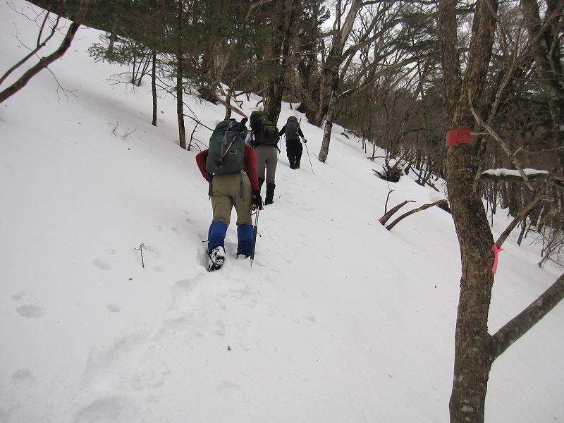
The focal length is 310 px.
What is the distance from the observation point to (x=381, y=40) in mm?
17734

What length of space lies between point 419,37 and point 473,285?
16492mm

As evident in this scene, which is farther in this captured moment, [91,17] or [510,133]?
[510,133]

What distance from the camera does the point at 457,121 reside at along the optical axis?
1975 mm

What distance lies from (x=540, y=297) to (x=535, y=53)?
164 inches

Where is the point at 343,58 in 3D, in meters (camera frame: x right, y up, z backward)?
(2.58, 6.38, -13.01)

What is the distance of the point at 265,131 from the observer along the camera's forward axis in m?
5.38

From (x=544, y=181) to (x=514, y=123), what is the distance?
40.7ft

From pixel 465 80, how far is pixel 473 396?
1841 millimetres

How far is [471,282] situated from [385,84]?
68.5 ft

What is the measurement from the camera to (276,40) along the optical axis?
673 cm

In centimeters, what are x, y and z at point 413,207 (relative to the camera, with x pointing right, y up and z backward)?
(414, 12, -980)

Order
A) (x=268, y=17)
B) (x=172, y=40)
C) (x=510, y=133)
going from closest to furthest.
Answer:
(x=172, y=40) < (x=268, y=17) < (x=510, y=133)

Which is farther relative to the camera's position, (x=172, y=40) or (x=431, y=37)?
(x=431, y=37)

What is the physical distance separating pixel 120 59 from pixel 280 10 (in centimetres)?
482

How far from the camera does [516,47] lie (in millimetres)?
2047

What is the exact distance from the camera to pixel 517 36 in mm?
2068

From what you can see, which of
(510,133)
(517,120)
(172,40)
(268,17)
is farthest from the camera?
(510,133)

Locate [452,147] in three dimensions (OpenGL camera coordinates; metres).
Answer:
(1.06, 0.40, -1.94)

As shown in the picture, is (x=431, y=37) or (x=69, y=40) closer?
(x=69, y=40)

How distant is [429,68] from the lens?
15.3 meters

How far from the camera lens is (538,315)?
1760 millimetres

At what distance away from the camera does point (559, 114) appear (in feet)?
15.1
